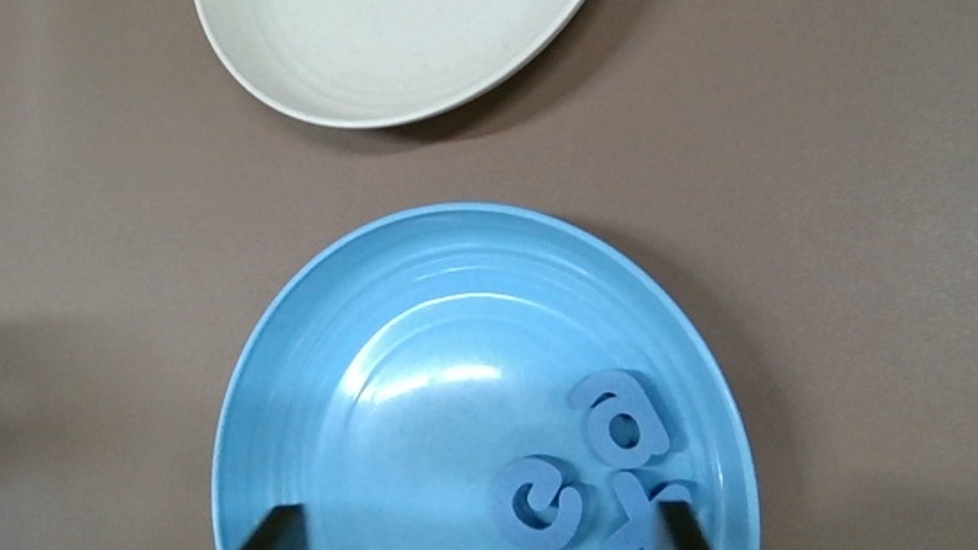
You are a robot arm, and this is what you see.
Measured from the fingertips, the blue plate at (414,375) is 12 centimeters away.
